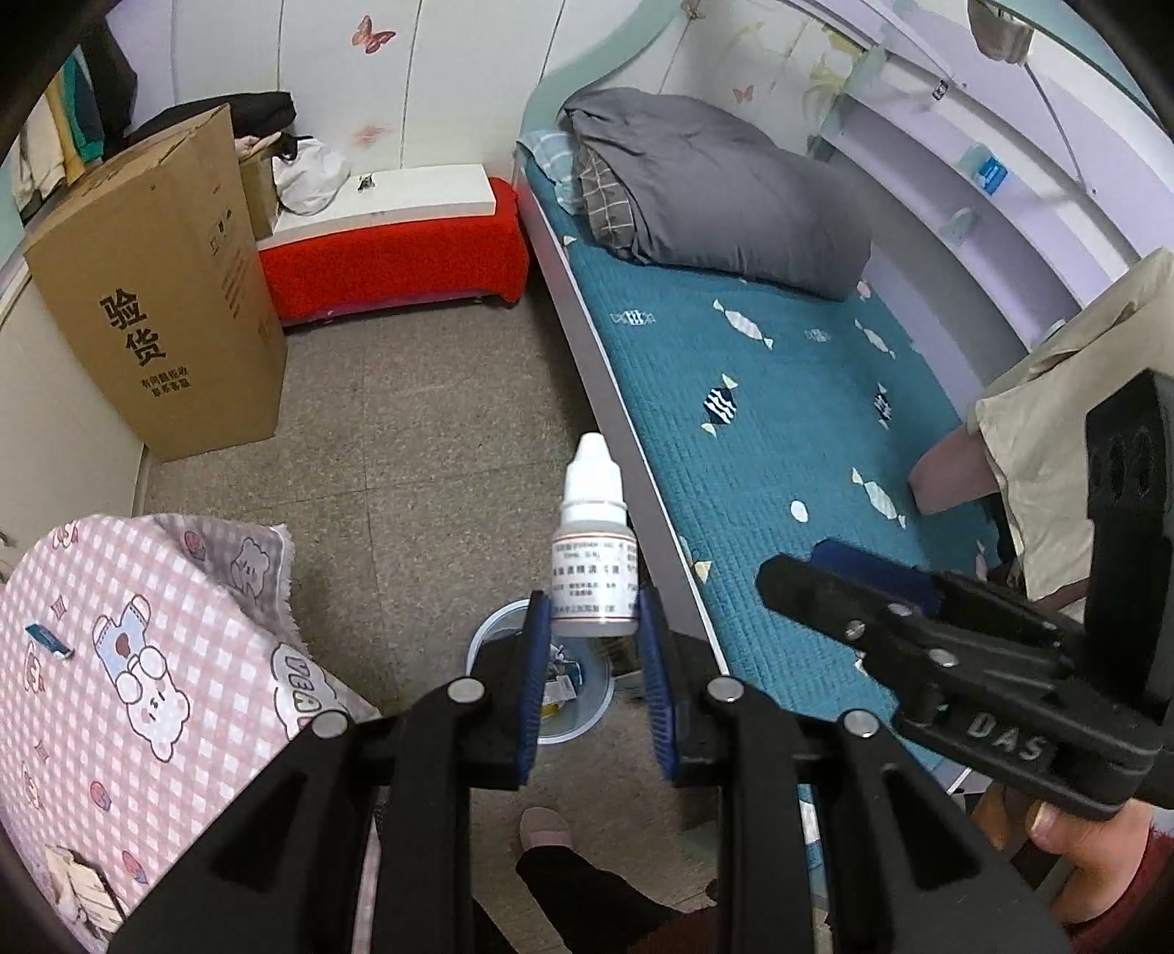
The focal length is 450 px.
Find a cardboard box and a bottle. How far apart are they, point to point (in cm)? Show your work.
Cardboard box: at (263, 183), depth ≈ 70.7 cm
Bottle: at (593, 548), depth ≈ 12.0 cm
Difference across the image ≈ 114.8 cm
Depth difference = 70.7 - 12.0 = 58.7 cm
Distance = sqrt(difference across the image^2 + depth difference^2) = sqrt(114.8^2 + 58.7^2) = 128.9 cm
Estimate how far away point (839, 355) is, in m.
1.03
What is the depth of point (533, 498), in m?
1.11
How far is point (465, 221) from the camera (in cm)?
103.8
